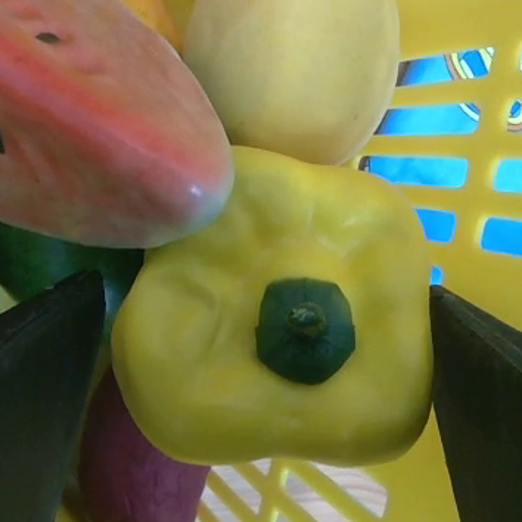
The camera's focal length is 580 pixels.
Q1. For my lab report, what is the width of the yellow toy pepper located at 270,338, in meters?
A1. Somewhere near 0.06 meters.

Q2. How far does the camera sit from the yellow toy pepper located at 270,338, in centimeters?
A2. 11 centimeters.

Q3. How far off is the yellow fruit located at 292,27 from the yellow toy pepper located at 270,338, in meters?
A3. About 0.07 meters apart.

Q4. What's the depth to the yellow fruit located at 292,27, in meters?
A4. Maybe 0.14 meters.

